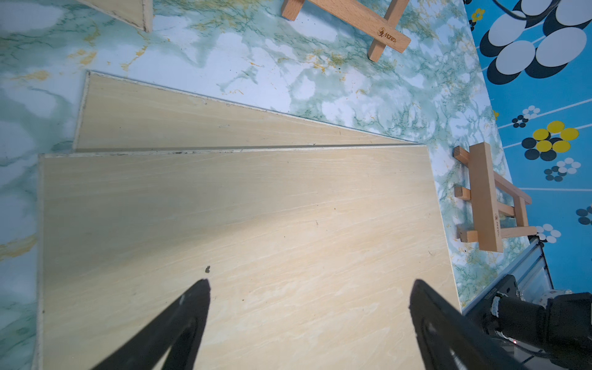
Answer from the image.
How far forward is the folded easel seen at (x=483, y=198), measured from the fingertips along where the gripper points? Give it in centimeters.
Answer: 26.4
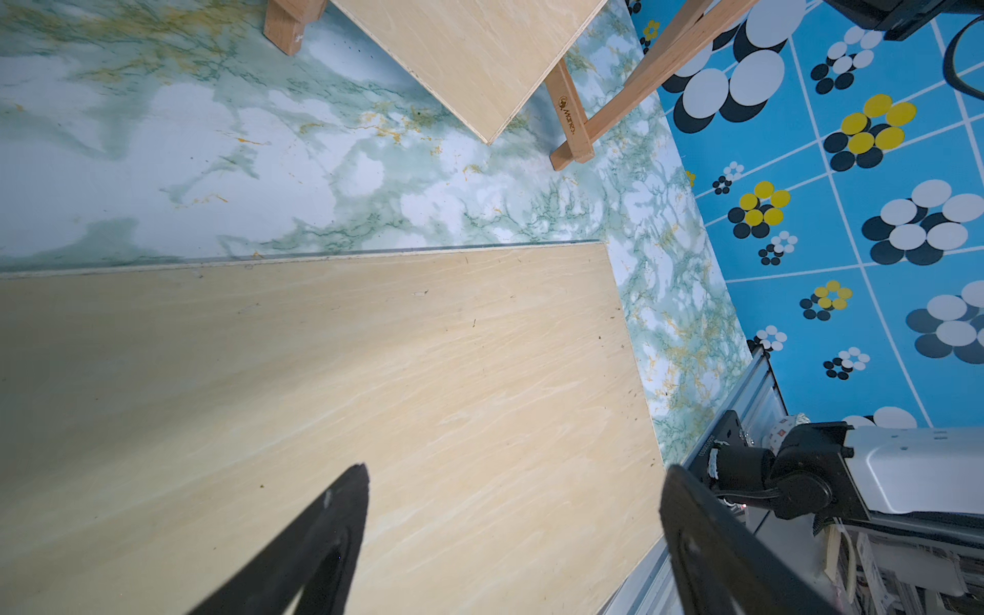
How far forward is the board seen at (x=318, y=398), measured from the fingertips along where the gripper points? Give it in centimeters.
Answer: 9.2
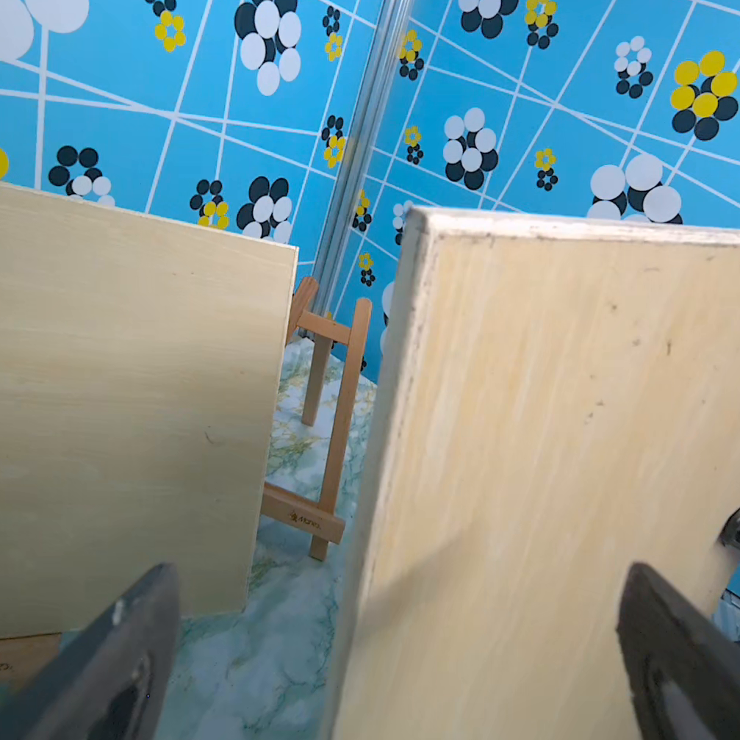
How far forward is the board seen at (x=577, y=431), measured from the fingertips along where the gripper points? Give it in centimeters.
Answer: 4.8
